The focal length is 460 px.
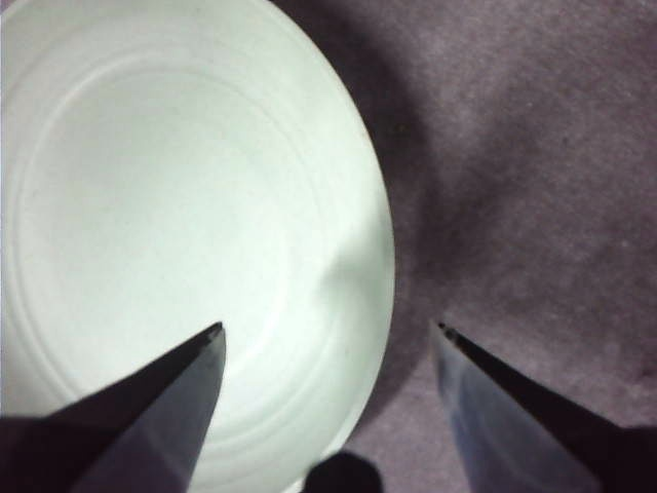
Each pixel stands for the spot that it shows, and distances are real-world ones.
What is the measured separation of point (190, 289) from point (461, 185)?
10.7 cm

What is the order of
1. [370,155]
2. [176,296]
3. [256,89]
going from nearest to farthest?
[370,155]
[256,89]
[176,296]

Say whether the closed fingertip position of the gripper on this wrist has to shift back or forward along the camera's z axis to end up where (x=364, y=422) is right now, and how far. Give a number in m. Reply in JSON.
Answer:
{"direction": "forward", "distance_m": 0.030}

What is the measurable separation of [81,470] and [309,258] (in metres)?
0.103

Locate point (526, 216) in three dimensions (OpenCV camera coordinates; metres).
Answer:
(0.058, -0.009, 0.141)

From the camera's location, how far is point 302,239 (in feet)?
0.531

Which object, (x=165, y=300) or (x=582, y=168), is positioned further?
(x=165, y=300)

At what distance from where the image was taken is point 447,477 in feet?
0.513

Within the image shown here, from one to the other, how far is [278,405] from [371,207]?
0.272 ft

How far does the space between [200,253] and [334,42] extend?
3.51 inches

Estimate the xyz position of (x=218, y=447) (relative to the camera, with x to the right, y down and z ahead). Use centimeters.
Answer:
(-4.5, 7.7, 17.6)

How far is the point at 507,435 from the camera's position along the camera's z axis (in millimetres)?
92

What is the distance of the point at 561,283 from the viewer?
140 millimetres

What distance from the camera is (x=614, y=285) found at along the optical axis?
13.6 cm

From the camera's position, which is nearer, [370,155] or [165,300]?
[370,155]

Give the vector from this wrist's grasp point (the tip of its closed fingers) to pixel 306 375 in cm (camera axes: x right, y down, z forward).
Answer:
(-1.1, 2.0, 3.0)

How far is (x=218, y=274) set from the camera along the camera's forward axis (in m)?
0.174

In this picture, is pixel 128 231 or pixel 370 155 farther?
pixel 128 231

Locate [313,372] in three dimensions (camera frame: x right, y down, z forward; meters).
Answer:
(-0.008, 0.044, 0.161)

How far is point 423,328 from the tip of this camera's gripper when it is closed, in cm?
3.5

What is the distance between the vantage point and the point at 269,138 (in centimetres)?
16.2

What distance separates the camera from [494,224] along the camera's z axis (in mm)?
144

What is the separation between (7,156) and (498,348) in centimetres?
20.5

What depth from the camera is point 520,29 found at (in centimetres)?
13.7

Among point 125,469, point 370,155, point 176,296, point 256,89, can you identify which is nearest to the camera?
point 125,469

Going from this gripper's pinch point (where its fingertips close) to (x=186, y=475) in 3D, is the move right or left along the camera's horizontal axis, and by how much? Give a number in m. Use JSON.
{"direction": "left", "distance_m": 0.034}

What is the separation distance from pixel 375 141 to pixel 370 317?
0.190ft
